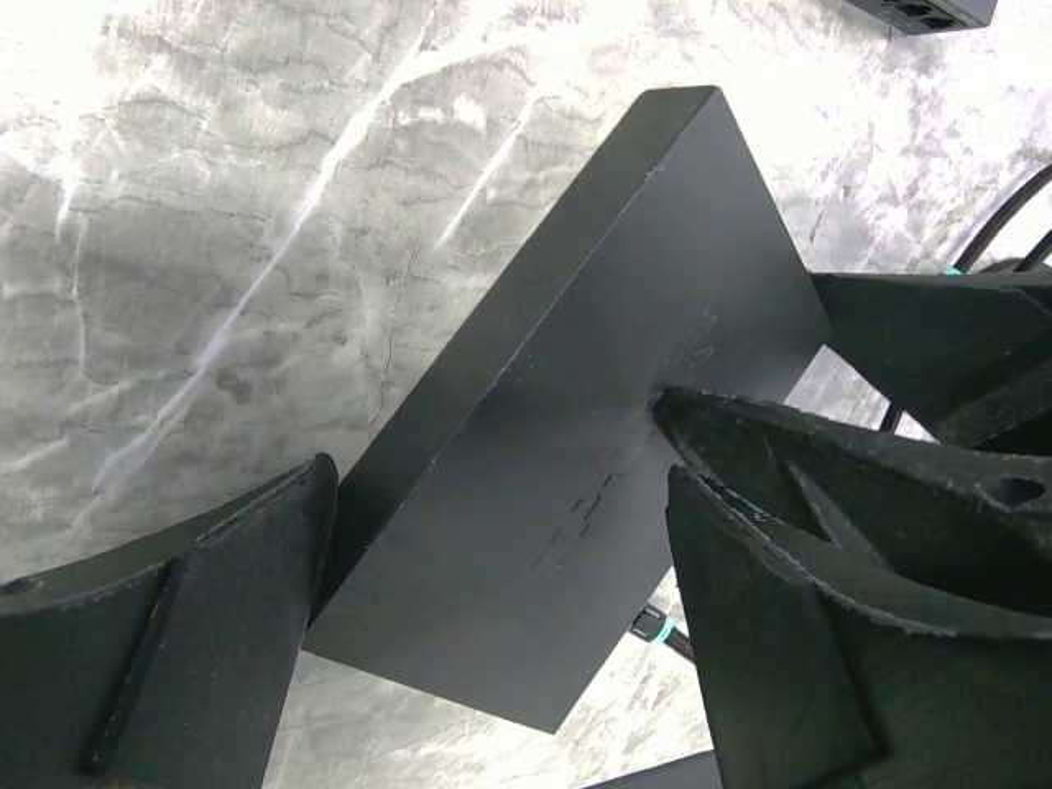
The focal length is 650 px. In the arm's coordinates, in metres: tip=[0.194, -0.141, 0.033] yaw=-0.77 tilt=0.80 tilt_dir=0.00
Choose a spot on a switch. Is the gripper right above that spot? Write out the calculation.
Switch: at (576, 428)
Where the gripper would land: (498, 475)
Error right in the picture ≈ 0.021 m
Error up in the picture ≈ 0.007 m
Picture right, in the arm's axes = (cos(yaw), sin(yaw)) = (cos(-0.77), sin(-0.77)) = (0.718, -0.696)
Picture up, in the arm's axes = (-sin(yaw), cos(yaw)) = (0.696, 0.718)
Move = error right · picture right + error up · picture up = 0.021 · (0.718, -0.696) + 0.007 · (0.696, 0.718) = (0.020, -0.010) m
Target = tip + move = (0.194, -0.141) + (0.020, -0.010) = (0.214, -0.151) m
Length of the move = √(0.020² + (-0.010)²) = 0.022 m
Lined up (within 0.02 m)? 0.022 ≥ 0.02, so no
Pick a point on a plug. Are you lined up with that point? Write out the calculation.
Plug: at (653, 625)
Where the gripper would land: (498, 475)
Error right in the picture ≈ 0.081 m
Error up in the picture ≈ -0.095 m
Picture right, in the arm's axes = (cos(yaw), sin(yaw)) = (cos(-0.77), sin(-0.77)) = (0.718, -0.696)
Picture up, in the arm's axes = (-sin(yaw), cos(yaw)) = (0.696, 0.718)
Move = error right · picture right + error up · picture up = 0.081 · (0.718, -0.696) + (-0.095) · (0.696, 0.718) = (-0.008, -0.125) m
Target = tip + move = (0.194, -0.141) + (-0.008, -0.125) = (0.186, -0.266) m
Length of the move = √((-0.008)² + (-0.125)²) = 0.125 m
Lined up (within 0.02 m)? 0.125 ≥ 0.02, so no
